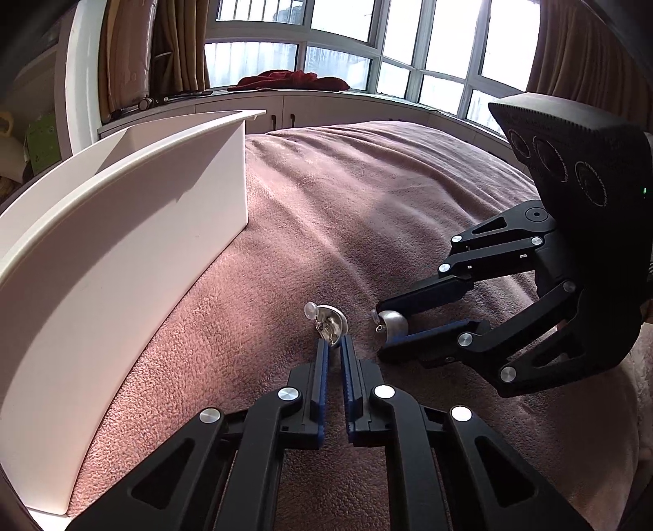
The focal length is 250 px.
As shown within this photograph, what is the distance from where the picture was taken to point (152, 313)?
0.117 metres

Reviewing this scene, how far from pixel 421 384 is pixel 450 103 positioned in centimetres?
243.4

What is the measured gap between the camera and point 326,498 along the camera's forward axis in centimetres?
7.8

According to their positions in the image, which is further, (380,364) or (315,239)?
(315,239)

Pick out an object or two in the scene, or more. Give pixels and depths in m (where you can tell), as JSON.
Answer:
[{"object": "curved bay window", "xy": [347, 44]}, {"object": "bed", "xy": [367, 196], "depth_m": 0.241}]

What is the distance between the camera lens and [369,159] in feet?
1.064

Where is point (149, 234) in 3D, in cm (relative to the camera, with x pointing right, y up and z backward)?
(-9.0, 2.4, -10.1)

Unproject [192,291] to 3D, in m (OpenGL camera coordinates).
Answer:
(-0.090, -0.006, -0.147)

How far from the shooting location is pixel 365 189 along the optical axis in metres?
0.253

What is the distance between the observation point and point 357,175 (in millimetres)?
284

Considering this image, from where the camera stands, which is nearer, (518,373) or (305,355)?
(518,373)

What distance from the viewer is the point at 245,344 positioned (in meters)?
0.125

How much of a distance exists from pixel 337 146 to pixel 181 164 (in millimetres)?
303

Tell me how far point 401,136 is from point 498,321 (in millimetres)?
452

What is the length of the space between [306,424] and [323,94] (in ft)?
3.834

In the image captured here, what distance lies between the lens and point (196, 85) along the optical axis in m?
0.769

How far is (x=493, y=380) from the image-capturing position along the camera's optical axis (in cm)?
8.6

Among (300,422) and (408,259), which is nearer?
(300,422)
